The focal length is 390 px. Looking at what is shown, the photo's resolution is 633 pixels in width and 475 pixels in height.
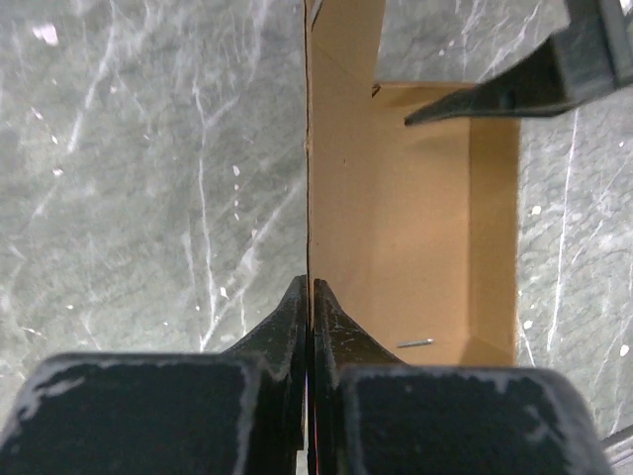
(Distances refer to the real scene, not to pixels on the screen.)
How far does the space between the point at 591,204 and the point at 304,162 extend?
0.25 m

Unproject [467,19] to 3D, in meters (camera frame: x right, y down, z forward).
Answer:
(0.113, -0.164, 0.285)

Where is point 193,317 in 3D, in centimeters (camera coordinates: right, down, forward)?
(-8.3, 5.2, 26.2)

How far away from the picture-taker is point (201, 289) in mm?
261

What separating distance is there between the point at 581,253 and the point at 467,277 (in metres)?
0.11

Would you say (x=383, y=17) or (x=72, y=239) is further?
(x=383, y=17)

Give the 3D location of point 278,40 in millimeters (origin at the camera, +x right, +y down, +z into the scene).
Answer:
(-25, -134, 258)

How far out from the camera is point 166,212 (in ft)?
0.83

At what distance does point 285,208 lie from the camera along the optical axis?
26.8 cm

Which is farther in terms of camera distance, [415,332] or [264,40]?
[415,332]

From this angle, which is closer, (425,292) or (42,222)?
(42,222)

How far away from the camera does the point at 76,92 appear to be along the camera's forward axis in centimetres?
23.5

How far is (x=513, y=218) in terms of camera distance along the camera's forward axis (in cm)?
28.8

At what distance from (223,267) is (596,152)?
1.036 ft

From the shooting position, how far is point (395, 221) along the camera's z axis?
11.35 inches

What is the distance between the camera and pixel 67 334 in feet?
0.81

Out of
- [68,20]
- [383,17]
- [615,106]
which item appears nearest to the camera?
[68,20]

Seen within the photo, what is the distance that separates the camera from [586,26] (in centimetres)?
11.3

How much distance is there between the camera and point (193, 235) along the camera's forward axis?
0.26 meters

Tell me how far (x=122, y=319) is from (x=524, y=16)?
367 millimetres

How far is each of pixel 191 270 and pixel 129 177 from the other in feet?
0.23

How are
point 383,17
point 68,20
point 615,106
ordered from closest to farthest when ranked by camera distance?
point 68,20 < point 383,17 < point 615,106

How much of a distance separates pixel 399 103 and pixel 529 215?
0.462ft
